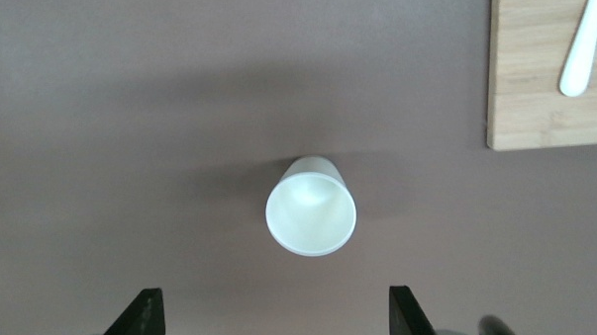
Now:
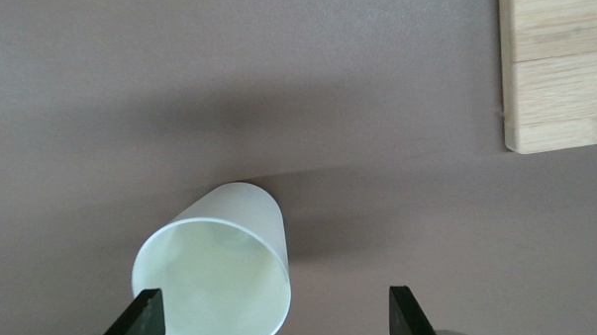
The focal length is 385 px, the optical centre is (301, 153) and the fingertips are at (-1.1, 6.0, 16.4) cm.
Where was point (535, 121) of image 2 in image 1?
[505, 131]
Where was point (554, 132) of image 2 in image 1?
[516, 139]
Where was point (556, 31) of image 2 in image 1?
[522, 77]
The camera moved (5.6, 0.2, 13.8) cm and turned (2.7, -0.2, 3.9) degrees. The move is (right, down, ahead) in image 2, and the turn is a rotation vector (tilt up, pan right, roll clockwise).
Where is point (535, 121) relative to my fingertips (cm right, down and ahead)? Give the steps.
In image 1: (505, 131)
Lens distortion: small
Without the rotation = (505, 131) rotated by (-2.7, 0.2, -3.9) degrees = (505, 135)
Parallax in x = 505 - 535 = -30 px
Pixels from centre = 505 - 301 = 204 px
Depth = (focal length * move right - pixels from centre * move ahead) / parallax = (385 * 5.6 - 204 * 13.8) / (-30) = (2156 - 2815.2) / (-30) = -659.2 / (-30) = 22.0 cm
Right of the camera = (x - centre x) * depth / focal length = (535 - 301) * 22.0 / 385 = 13.4 cm
Down from the camera = (y - centre y) * depth / focal length = (121 - 153) * 22.0 / 385 = -1.8 cm
From the fingertips = (right, down, depth) - fingertips = (13.4, -1.8, 22.0) - (-1.1, 6.0, 16.4) = (14.5, -7.8, 5.6) cm
If I closed now, would that point be between the fingertips? no
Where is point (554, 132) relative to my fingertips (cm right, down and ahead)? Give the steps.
In image 1: (516, 139)
Lens distortion: small
Without the rotation = (516, 139) rotated by (-2.7, 0.2, -3.9) degrees = (517, 142)
Parallax in x = 517 - 554 = -37 px
Pixels from centre = 517 - 301 = 216 px
Depth = (focal length * move right - pixels from centre * move ahead) / parallax = (385 * 5.6 - 216 * 13.8) / (-37) = (2156 - 2980.8) / (-37) = -824.8 / (-37) = 22.3 cm
Right of the camera ~ 14.9 cm
Down from the camera ~ -1.2 cm
From the fingertips = (right, down, depth) - fingertips = (14.9, -1.2, 22.3) - (-1.1, 6.0, 16.4) = (16.0, -7.2, 5.9) cm
If I closed now, would that point be between the fingertips? no
